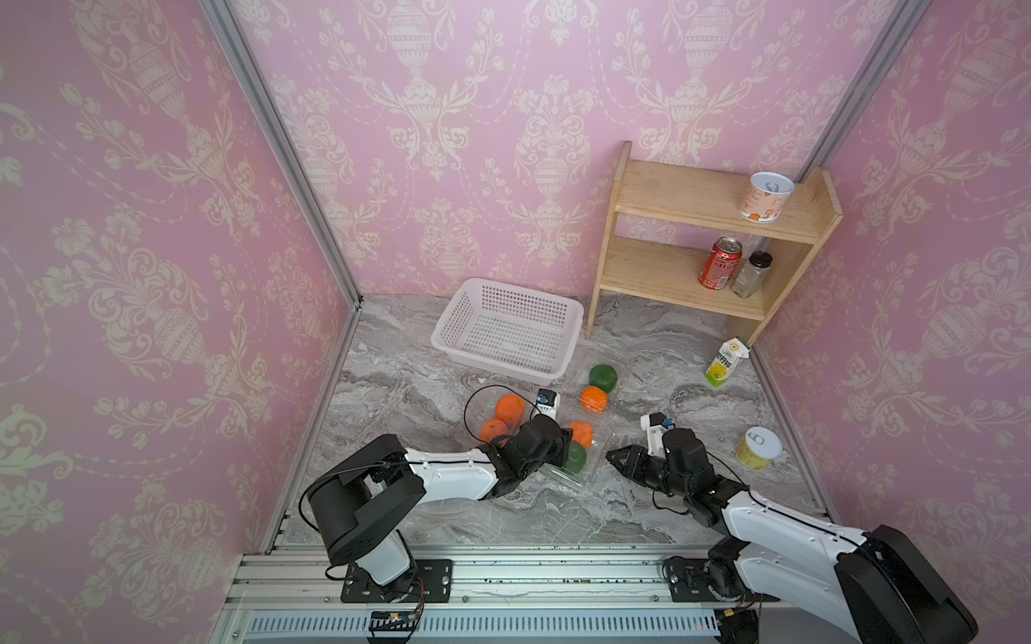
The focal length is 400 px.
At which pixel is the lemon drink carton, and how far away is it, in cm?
(734, 350), 93.5 cm
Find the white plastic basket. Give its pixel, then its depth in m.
(497, 326), 1.147 m
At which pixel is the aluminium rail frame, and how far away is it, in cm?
(588, 590), 74.8 cm
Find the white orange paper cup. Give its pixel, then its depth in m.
(762, 202), 0.726 m
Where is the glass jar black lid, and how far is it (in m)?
(746, 284), 0.901 m
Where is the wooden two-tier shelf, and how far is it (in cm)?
(793, 214), 77.6 cm
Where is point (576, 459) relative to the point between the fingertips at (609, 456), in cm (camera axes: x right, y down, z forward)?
-7.4, -0.2, -2.4
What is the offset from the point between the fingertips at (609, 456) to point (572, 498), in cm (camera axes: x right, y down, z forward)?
-8.4, 8.3, -1.6
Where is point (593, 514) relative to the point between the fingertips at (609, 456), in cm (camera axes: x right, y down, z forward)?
-4.1, 11.0, -3.7
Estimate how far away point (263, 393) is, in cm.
84.6
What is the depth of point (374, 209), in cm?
103.1
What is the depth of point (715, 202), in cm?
80.0
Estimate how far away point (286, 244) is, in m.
0.937
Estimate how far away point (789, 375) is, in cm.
103.9
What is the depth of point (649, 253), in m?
1.035
